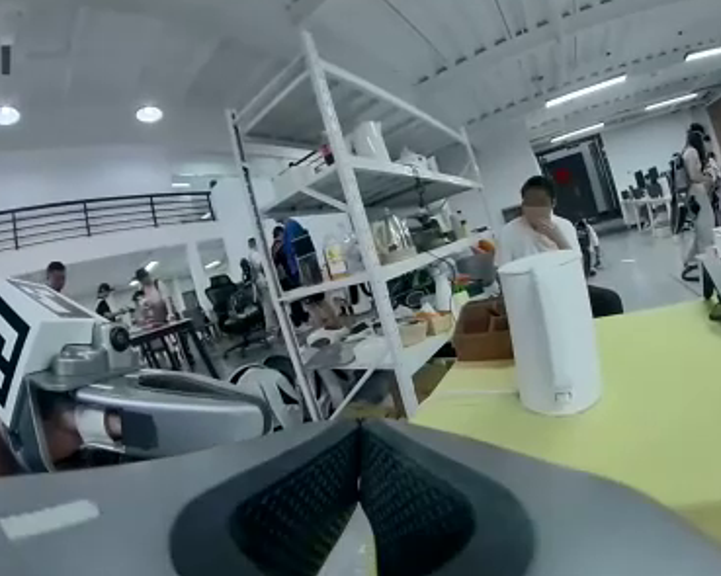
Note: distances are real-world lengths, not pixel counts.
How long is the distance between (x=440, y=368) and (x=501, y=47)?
3.259 meters

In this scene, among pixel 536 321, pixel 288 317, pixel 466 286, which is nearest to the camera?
pixel 536 321

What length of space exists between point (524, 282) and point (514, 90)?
15.593ft

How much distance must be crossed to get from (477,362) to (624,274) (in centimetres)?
368.5

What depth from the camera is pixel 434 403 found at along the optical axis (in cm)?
57.4

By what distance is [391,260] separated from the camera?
4.004ft

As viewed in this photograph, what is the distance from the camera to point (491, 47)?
2426 mm

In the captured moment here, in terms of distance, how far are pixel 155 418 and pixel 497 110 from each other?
5603 mm

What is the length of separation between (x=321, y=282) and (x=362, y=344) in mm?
315

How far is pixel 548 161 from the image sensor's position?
482.3 centimetres

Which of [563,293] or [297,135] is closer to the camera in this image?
[563,293]

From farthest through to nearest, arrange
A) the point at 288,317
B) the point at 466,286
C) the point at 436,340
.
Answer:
the point at 466,286
the point at 288,317
the point at 436,340

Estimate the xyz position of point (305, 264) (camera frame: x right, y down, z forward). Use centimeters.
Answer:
(-23.9, -10.2, 127.8)

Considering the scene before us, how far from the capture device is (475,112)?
4.139 m

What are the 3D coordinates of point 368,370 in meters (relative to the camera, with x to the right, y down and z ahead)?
(0.030, 0.322, 1.139)

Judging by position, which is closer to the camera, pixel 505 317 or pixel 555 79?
pixel 505 317

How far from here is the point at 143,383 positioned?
0.163 m

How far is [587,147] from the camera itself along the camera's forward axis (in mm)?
4323

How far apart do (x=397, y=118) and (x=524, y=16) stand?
6.710 feet

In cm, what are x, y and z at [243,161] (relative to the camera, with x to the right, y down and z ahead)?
(-56.2, -60.3, 129.2)

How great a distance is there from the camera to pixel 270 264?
1333 millimetres

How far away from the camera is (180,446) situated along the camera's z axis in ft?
0.427

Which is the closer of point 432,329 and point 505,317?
point 505,317
